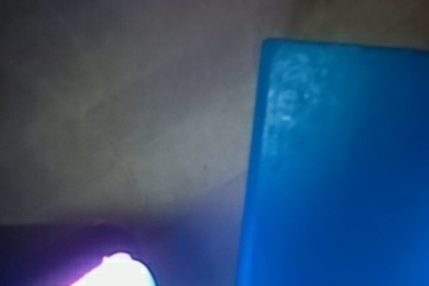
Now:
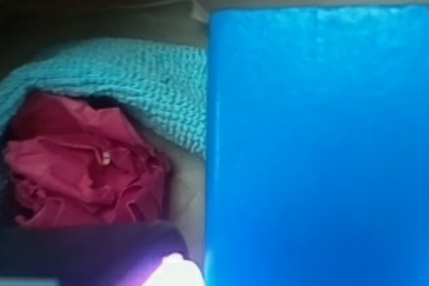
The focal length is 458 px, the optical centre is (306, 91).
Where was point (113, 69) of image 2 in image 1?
moved
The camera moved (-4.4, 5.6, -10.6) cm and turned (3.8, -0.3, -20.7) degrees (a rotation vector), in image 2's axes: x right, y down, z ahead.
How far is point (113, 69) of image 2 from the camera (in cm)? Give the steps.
In image 1: it moved, so can't triangulate
Depth ≈ 13.8 cm
